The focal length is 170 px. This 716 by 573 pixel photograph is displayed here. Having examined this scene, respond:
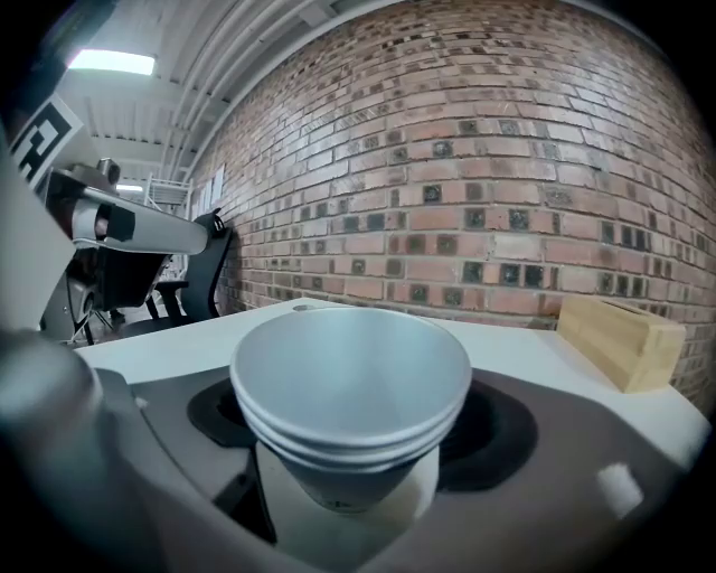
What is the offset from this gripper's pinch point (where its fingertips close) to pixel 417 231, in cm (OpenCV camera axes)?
(14.6, -17.0, 25.8)

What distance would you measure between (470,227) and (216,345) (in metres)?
0.504

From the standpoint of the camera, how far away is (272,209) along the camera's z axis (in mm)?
611

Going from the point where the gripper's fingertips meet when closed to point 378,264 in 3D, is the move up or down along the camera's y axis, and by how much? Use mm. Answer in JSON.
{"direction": "up", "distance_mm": 98}

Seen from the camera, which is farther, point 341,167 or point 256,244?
point 256,244

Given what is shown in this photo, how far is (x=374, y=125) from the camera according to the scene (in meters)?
0.377

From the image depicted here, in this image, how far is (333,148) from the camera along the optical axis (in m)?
0.449

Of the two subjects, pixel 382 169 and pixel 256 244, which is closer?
pixel 382 169

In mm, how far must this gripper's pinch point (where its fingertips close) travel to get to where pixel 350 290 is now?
363

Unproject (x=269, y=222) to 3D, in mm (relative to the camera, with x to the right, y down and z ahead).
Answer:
(-357, -247, 627)

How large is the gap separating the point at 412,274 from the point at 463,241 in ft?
0.443

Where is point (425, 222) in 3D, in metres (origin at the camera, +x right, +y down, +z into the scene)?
(0.155, -0.135, 0.353)

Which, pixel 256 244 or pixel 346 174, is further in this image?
pixel 256 244

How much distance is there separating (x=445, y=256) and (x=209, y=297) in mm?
982

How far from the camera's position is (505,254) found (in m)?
0.278

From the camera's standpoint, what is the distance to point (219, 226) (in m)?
0.838

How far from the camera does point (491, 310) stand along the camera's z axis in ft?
0.985

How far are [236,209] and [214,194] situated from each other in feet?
1.812

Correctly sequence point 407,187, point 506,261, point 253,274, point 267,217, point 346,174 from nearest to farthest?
1. point 506,261
2. point 407,187
3. point 346,174
4. point 267,217
5. point 253,274

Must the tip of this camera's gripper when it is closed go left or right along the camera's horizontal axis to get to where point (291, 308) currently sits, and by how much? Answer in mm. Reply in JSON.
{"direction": "left", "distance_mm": 153}

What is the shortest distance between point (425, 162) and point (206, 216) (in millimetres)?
1070

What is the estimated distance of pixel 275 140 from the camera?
1.919ft

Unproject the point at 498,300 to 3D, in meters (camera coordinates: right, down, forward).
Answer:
(0.296, 0.038, 0.292)

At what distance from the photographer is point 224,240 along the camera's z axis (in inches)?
28.56

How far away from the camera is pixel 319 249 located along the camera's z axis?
1.671 ft

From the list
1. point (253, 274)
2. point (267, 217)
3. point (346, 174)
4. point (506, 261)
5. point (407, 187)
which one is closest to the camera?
point (506, 261)

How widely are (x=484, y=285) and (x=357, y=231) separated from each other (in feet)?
1.086
